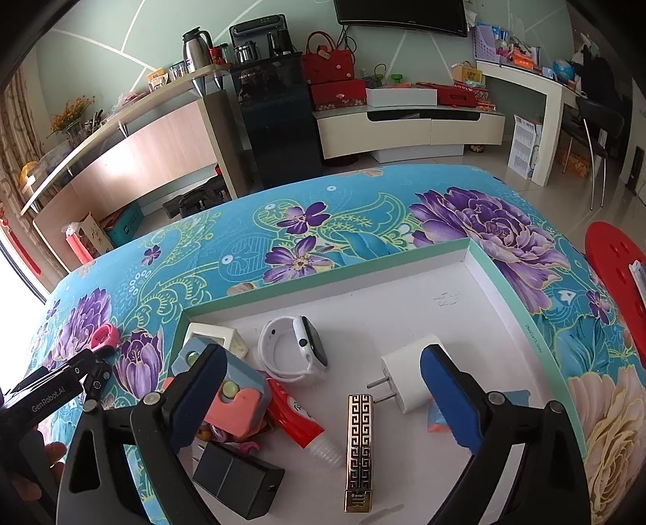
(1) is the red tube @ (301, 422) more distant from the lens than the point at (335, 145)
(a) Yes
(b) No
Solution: b
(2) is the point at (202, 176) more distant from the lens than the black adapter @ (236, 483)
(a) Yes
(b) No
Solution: a
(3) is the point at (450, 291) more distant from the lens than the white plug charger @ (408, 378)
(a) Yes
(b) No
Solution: a
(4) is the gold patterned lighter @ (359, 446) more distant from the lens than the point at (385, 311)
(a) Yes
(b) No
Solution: b
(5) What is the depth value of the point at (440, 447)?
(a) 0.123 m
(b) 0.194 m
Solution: a
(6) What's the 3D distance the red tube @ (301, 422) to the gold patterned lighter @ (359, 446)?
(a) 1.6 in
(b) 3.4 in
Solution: a
